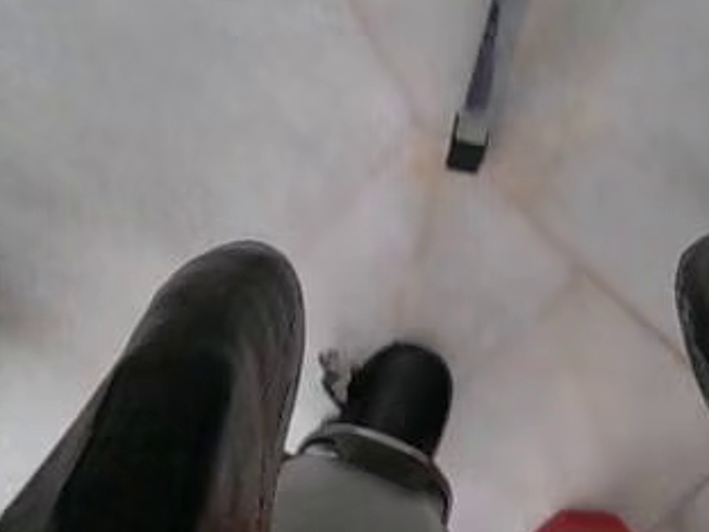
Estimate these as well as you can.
From the look of it, pixel (614,367) is 24.7 inches from the camera.
The direct distance between pixel (566,387) and pixel (412,71) works out to 9.4 inches.
Given pixel (603,48) and pixel (62,446), the farther one from the lens is pixel (603,48).
